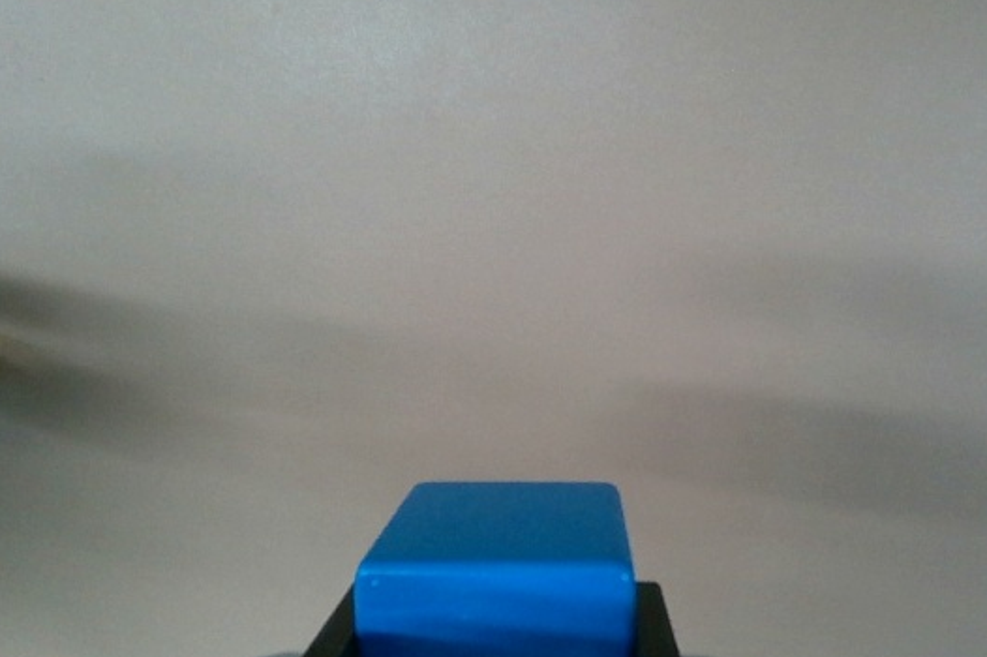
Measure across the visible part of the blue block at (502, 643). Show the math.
Actual span ≈ 4.9 cm
Edge pixels: (361, 643), (633, 643)
Span in the image = 633 - 361 = 272 px
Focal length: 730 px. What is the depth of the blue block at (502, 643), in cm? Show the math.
Distance = focal length × actual span / span in the image = 730 × 4.9 / 272 = 13.2 cm
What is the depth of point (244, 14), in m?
0.374
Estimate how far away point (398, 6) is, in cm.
36.2
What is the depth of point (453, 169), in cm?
38.2
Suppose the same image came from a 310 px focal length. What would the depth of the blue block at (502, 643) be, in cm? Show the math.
Distance = focal length × actual span / span in the image = 310 × 4.9 / 272 = 5.6 cm
